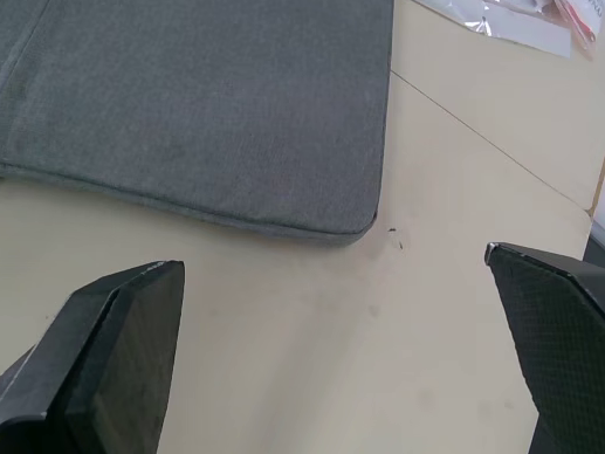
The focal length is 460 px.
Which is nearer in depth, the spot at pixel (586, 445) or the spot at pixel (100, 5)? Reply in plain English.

When the spot at pixel (586, 445) and the spot at pixel (100, 5) are compared by distance to the camera, the closer is the spot at pixel (586, 445).

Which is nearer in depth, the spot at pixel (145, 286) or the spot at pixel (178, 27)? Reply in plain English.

When the spot at pixel (145, 286) and the spot at pixel (178, 27) are compared by distance to the camera, the closer is the spot at pixel (145, 286).

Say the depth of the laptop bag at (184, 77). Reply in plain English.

Seen from the camera, the laptop bag at (184, 77) lies at a depth of 23.9 cm.

